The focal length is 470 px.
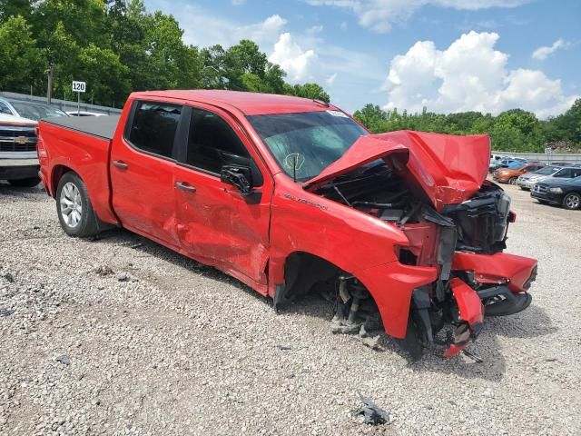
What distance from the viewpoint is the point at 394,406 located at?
9.74 feet

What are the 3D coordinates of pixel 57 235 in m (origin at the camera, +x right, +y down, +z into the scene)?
(-2.86, 0.22, 5.80)

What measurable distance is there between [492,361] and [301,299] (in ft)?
5.42

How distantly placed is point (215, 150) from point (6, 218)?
3.93 m

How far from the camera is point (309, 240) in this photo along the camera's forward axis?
3521 mm

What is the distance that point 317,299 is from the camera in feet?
14.3

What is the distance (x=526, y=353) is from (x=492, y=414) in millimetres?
1071

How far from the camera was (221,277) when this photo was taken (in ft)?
15.5

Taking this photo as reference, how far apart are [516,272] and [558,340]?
0.94 metres

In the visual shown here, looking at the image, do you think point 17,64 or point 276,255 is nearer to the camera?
point 276,255

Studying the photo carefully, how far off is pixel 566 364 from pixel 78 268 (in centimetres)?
442

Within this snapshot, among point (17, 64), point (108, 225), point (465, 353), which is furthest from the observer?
point (17, 64)

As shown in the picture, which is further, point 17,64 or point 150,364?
point 17,64

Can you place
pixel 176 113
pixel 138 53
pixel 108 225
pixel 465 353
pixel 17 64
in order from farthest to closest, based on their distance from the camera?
pixel 138 53 → pixel 17 64 → pixel 108 225 → pixel 176 113 → pixel 465 353

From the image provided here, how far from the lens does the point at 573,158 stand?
56156 millimetres

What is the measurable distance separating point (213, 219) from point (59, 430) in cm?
209

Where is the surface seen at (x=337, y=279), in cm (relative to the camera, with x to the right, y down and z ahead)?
(38, 50, 385)

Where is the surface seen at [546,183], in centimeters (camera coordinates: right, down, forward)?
(977, -134, 1806)

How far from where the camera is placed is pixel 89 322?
12.0 feet

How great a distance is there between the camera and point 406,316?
3.18 metres

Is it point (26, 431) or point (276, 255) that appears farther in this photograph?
point (276, 255)

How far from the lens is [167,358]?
10.8 ft

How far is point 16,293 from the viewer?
3.87m
